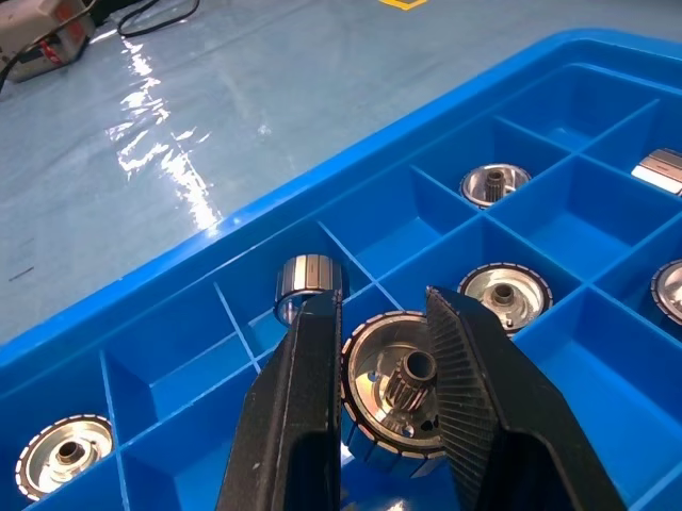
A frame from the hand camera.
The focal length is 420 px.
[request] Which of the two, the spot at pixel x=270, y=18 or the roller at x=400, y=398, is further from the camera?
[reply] spot at pixel x=270, y=18
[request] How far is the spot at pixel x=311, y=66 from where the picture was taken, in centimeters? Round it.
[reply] 43
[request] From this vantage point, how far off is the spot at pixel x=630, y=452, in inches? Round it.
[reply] 6
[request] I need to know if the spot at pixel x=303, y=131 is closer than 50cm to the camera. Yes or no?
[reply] Yes.
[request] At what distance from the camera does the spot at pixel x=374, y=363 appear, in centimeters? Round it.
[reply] 11
